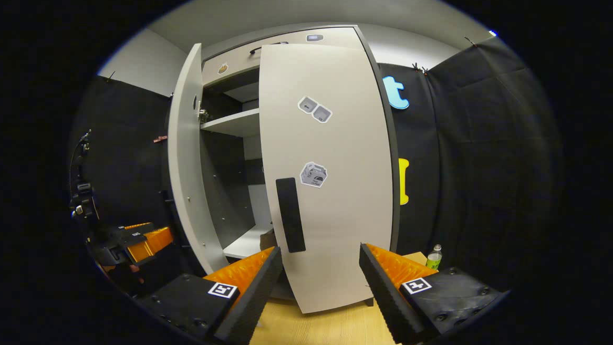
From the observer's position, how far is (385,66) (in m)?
0.876

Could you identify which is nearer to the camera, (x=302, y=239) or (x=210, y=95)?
(x=302, y=239)

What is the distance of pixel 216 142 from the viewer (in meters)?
0.492

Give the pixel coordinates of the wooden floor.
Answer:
[314,332]

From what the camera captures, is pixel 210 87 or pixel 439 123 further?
pixel 439 123

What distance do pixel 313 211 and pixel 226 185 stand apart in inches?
14.04

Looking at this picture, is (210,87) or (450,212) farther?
(450,212)

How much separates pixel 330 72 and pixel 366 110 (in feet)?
0.426

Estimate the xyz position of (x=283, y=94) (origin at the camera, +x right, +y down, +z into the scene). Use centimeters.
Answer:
(-4.9, -18.7, 31.8)

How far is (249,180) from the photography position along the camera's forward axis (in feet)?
2.271

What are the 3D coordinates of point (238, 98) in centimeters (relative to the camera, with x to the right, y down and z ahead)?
(-28.1, -34.0, 59.0)

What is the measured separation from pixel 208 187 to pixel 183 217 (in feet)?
0.488

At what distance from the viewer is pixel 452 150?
750 mm

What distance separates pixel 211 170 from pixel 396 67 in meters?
1.347

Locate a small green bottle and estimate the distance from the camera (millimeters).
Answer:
(434,257), 459 millimeters

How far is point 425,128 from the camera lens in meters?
0.879

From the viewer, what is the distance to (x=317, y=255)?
13.55 inches

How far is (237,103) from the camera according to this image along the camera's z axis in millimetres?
612

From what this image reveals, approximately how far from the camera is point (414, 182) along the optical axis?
3.002ft
